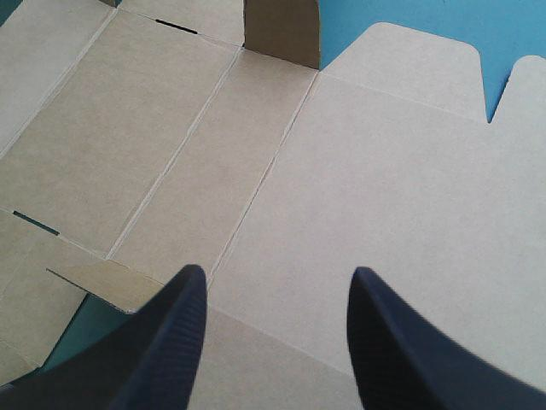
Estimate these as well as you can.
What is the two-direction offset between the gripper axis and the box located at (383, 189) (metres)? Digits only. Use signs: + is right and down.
+0.105, +0.074
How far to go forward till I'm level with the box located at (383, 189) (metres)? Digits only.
0.277
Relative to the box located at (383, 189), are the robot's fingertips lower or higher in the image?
lower
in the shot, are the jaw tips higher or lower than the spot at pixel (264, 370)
higher
